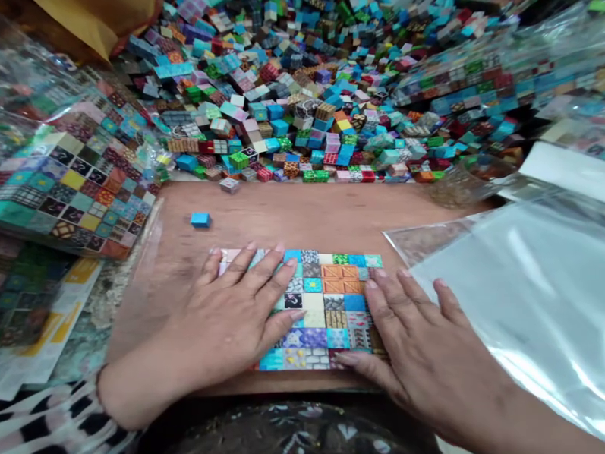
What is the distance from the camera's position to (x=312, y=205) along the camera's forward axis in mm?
361

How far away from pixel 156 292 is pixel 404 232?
0.335 metres

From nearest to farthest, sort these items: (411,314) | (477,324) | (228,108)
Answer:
(411,314) < (477,324) < (228,108)

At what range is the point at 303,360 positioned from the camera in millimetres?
221

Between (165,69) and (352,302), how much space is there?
1.669ft

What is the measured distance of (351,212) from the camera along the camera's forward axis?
1.193 feet

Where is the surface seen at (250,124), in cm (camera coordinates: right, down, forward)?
(-7.5, -19.5, 33.1)

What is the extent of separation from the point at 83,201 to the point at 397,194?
41.1 centimetres

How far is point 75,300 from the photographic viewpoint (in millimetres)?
255

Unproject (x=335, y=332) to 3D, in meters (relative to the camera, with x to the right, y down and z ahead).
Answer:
(0.030, 0.130, 0.238)

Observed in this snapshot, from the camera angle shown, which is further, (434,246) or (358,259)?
(434,246)

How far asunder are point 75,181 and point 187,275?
0.170 meters

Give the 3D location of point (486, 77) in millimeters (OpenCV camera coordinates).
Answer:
(276, -299, 371)

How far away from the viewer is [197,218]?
304mm

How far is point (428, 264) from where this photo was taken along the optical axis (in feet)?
1.080

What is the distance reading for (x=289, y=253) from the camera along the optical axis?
10.85 inches

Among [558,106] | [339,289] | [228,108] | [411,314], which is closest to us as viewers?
[411,314]

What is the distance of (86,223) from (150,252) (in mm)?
86

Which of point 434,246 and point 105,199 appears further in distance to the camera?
point 434,246

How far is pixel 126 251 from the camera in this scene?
11.30 inches

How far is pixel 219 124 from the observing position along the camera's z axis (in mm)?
315

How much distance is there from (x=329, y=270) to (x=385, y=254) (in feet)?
0.341

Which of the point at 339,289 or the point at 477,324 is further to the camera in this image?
the point at 477,324
